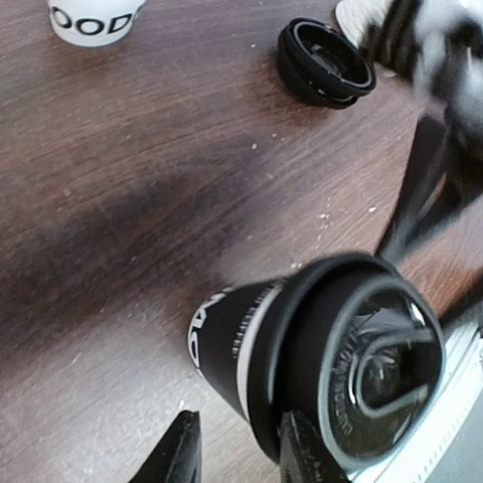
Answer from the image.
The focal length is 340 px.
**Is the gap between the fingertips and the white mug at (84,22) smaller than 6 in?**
nope

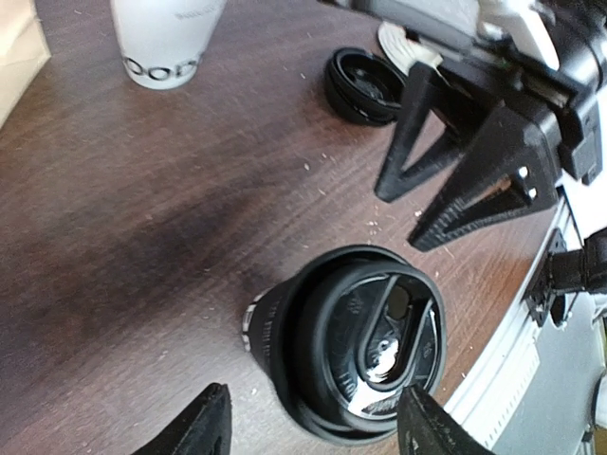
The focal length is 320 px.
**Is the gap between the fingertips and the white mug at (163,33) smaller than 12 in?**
yep

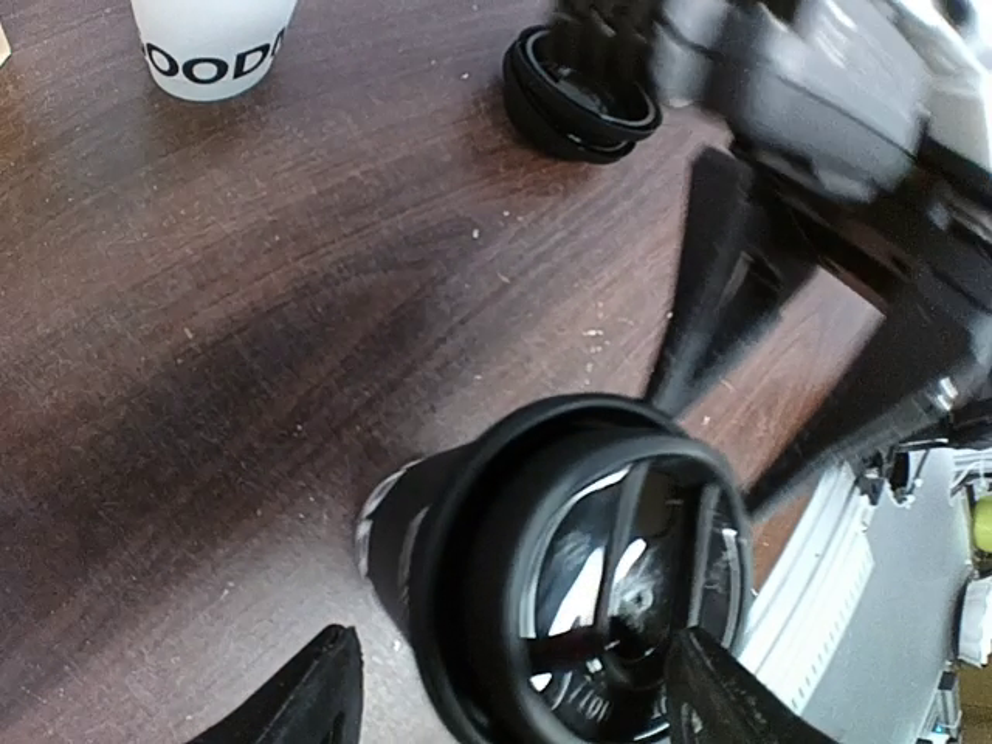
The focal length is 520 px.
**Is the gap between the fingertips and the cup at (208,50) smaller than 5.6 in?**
nope

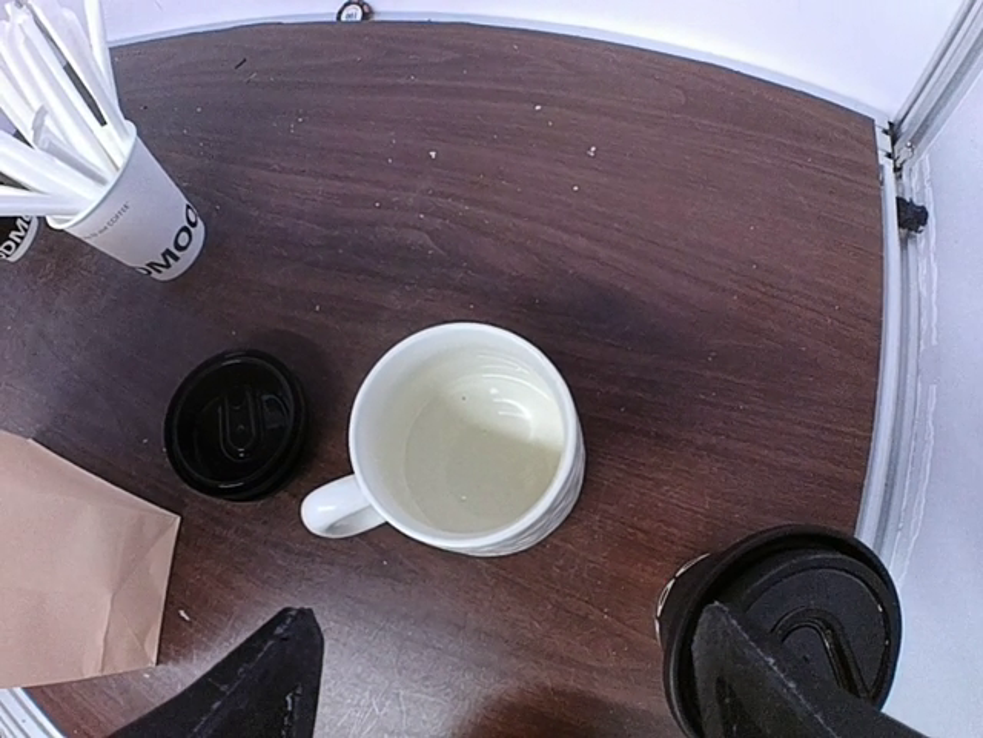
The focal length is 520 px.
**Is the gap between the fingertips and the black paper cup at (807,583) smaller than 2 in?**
nope

